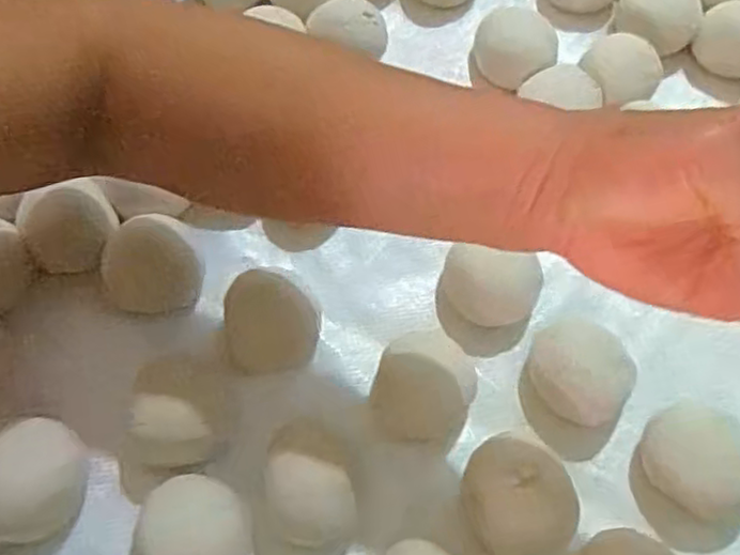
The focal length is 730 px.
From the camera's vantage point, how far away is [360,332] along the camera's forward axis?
1.434ft

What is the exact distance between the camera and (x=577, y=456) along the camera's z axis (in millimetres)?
414

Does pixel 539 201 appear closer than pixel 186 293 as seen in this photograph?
Yes

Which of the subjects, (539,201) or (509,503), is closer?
(539,201)

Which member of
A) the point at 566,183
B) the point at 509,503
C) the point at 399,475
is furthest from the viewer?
the point at 399,475

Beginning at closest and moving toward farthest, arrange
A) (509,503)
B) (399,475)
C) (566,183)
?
(566,183)
(509,503)
(399,475)

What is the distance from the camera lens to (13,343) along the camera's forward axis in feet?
1.298

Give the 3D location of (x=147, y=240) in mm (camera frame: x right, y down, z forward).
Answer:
(-128, -22, 414)

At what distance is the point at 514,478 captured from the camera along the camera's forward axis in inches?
14.26

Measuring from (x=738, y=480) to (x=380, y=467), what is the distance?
17.7 cm

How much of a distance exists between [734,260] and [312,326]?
0.223 metres

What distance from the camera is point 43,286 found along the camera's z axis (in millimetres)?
401

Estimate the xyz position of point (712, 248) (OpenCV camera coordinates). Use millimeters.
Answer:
(116, -11, 254)

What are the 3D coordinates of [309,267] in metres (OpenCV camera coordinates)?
(-0.037, -0.007, 0.445)

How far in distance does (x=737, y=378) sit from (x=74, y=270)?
37.8 centimetres

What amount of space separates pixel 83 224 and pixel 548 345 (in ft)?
0.860

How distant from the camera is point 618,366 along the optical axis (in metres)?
0.396

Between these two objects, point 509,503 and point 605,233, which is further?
point 509,503

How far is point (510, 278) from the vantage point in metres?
0.423

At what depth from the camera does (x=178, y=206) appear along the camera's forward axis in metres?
0.429

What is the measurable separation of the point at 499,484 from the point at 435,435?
0.158 feet

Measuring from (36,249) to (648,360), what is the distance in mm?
352

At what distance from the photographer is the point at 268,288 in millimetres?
403
